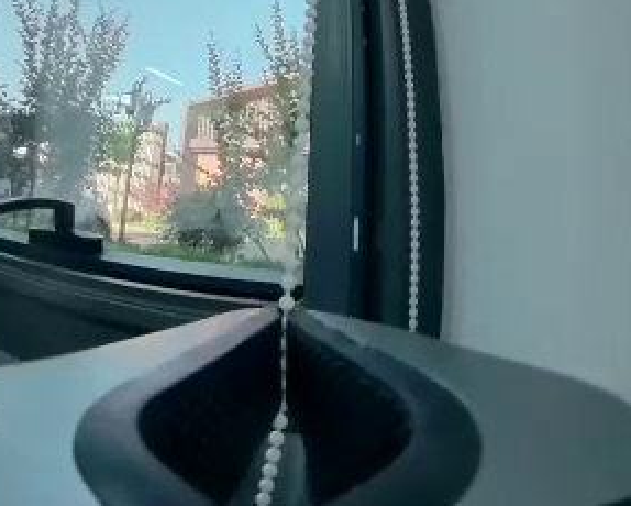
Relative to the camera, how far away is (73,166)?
364 millimetres

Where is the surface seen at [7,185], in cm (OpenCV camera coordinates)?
(-46.3, -7.0, 38.1)

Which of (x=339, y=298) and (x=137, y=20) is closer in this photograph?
(x=339, y=298)

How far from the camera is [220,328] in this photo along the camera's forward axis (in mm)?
96

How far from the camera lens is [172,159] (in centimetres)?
35.0

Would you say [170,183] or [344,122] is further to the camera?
[170,183]

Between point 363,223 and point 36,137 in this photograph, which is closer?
point 363,223

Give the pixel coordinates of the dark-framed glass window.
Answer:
[157,36]

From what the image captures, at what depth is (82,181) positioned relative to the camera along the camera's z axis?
0.365m

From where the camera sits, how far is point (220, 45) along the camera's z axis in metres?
0.323

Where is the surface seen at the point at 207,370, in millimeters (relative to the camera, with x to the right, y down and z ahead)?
(-24, 28, 76)

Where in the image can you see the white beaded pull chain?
[308, 36]

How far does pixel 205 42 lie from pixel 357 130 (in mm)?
247

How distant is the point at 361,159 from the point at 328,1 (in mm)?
134

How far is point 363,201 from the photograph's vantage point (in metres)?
0.232

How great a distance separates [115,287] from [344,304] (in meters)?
0.186

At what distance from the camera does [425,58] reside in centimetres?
17.8

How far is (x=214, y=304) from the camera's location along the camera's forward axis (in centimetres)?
25.5

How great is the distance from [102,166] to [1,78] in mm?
294
